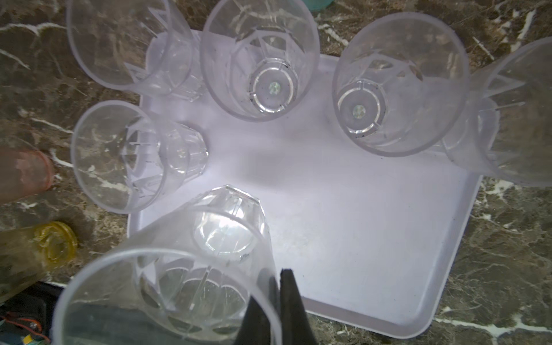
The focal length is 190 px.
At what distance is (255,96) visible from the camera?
0.223 meters

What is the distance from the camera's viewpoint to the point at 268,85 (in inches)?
8.66

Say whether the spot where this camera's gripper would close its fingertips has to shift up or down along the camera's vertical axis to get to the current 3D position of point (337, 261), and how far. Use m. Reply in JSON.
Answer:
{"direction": "down", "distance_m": 0.052}

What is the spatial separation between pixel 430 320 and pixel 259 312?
261mm

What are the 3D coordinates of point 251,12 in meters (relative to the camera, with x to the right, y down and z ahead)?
(-0.018, -0.109, 0.143)

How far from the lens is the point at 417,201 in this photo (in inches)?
8.51

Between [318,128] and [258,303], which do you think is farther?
[318,128]

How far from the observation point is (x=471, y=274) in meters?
0.222

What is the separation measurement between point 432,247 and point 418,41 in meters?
0.203

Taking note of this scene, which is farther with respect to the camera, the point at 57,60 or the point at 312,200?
the point at 57,60

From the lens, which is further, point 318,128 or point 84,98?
point 84,98

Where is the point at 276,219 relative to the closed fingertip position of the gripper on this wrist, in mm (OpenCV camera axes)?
(2, 5, 143)

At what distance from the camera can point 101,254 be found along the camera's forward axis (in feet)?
0.908

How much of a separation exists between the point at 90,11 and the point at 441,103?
0.269 meters

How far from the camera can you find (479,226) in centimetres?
21.5

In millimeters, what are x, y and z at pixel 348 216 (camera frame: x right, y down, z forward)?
(86, 50, 227)

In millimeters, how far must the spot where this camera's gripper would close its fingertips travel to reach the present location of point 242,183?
152

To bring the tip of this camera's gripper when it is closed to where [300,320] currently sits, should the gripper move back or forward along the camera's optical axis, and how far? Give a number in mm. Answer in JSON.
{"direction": "back", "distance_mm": 30}

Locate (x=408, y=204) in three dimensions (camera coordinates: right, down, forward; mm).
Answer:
(149, 35, 218)

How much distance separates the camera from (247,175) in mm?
235

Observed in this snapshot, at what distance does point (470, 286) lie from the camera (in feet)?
0.733

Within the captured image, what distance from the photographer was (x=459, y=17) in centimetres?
19.6

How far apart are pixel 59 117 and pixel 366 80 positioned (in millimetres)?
393

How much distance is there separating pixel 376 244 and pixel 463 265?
0.328 feet

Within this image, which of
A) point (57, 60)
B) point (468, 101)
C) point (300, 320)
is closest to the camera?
point (300, 320)

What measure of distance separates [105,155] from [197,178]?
91mm

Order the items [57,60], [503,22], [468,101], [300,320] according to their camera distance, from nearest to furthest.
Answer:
1. [300,320]
2. [468,101]
3. [503,22]
4. [57,60]
